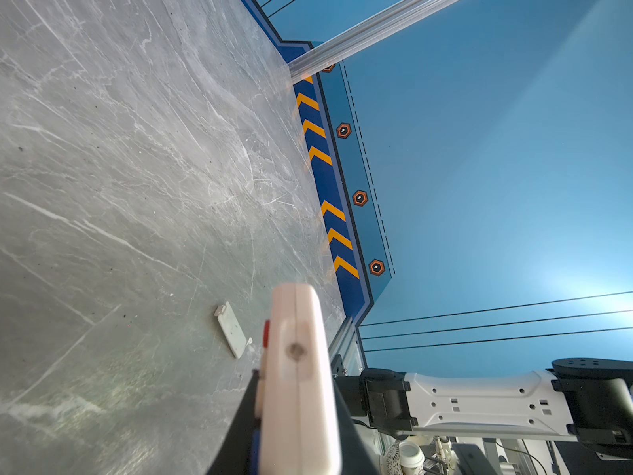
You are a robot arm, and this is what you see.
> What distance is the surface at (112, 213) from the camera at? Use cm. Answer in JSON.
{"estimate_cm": 19.0}
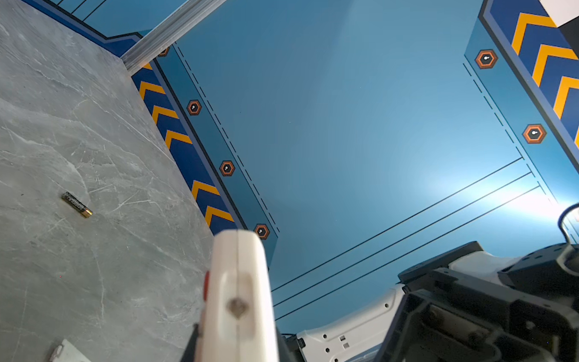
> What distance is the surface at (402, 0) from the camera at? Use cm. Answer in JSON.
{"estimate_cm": 77.4}
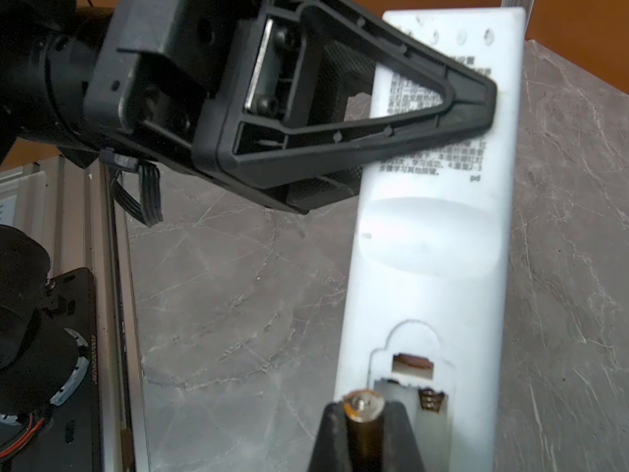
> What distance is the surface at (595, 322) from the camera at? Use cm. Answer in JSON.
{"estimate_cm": 31.4}
